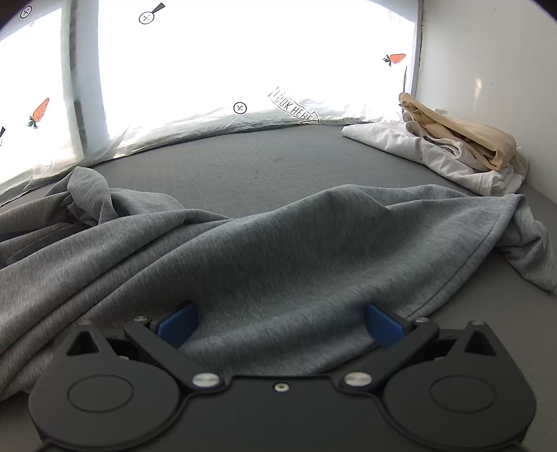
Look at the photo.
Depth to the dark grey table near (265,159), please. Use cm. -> Approx. 37.4 cm
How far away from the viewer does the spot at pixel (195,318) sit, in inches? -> Approx. 4.7 in
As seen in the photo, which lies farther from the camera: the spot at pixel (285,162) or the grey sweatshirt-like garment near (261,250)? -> The spot at pixel (285,162)
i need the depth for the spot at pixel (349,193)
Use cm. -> Approx. 18.1 cm
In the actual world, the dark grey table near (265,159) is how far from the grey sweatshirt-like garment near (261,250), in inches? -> Approx. 10.3 in
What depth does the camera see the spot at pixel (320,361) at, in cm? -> Approx. 11.9 cm
